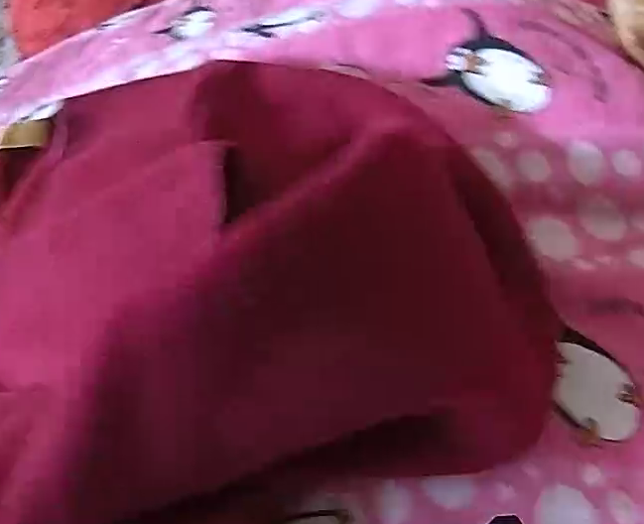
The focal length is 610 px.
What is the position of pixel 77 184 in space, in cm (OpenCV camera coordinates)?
(-11.9, -4.2, 28.4)

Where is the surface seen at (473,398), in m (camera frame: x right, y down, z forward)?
(0.043, 0.037, 0.164)

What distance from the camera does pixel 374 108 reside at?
234mm

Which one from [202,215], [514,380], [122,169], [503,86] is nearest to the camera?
[514,380]

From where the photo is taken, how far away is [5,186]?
31.9 cm

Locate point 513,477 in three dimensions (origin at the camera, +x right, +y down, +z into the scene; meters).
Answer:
(0.058, 0.063, 0.168)

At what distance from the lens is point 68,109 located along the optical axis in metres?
0.32

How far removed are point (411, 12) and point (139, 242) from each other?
15.8cm

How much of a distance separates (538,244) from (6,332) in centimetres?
23.2

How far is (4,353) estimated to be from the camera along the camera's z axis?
0.827 ft

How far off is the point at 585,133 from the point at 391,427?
0.13 meters

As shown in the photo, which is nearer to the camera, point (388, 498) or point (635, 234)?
point (388, 498)

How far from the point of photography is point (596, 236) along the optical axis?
0.700 feet

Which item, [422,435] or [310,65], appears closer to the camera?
[422,435]

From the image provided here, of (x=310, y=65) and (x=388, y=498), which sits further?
(x=310, y=65)

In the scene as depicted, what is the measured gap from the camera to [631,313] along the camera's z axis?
194 millimetres

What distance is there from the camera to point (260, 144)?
240 mm

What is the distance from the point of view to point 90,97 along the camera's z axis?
32.0 cm

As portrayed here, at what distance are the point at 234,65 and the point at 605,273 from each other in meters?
0.18

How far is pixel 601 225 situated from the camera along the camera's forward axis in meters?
0.21

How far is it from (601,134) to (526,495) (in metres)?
0.14

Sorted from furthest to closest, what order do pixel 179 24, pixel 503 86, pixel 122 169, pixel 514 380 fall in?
pixel 179 24 → pixel 122 169 → pixel 503 86 → pixel 514 380

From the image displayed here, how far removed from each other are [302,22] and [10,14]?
2.770 ft
